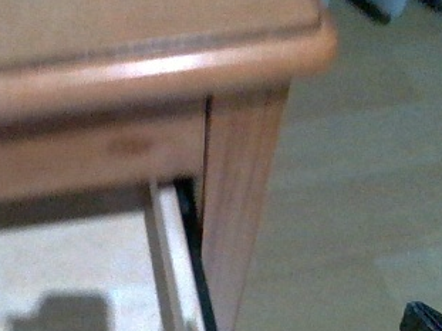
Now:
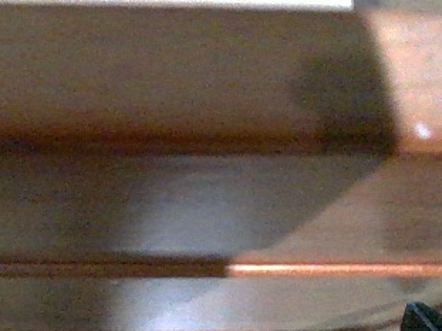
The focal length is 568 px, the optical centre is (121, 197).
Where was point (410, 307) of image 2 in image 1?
on the gripper
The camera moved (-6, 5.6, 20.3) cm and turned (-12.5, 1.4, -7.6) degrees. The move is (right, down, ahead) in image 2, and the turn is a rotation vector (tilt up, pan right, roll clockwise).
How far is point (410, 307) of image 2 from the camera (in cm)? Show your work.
In image 1: it moves with the camera, so can't triangulate
Depth by eye ≈ 10.0 cm
